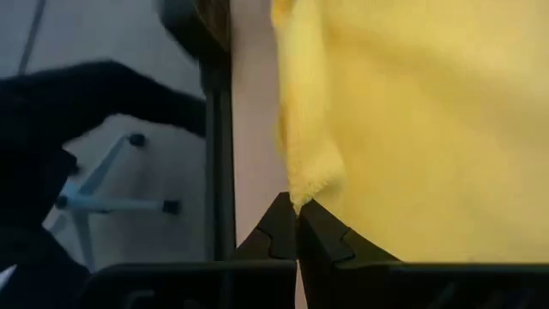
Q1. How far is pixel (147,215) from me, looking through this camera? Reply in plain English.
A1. The camera's distance to pixel (147,215) comes out to 1.032 m.

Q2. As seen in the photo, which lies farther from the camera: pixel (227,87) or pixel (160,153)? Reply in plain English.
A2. Of the pair pixel (227,87) and pixel (160,153), the one farther out is pixel (160,153).

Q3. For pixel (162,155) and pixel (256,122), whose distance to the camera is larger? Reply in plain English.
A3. Depth comparison of pixel (162,155) and pixel (256,122): the farther is pixel (162,155).

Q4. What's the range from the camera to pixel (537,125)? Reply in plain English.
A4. The range from the camera to pixel (537,125) is 0.137 m.

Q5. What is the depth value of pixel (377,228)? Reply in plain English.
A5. The range from the camera to pixel (377,228) is 0.145 m.

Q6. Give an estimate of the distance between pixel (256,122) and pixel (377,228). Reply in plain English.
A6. The vector from pixel (256,122) to pixel (377,228) has a length of 0.099 m.

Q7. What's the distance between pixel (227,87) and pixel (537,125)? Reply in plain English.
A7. The 3D distance between pixel (227,87) and pixel (537,125) comes to 0.181 m.

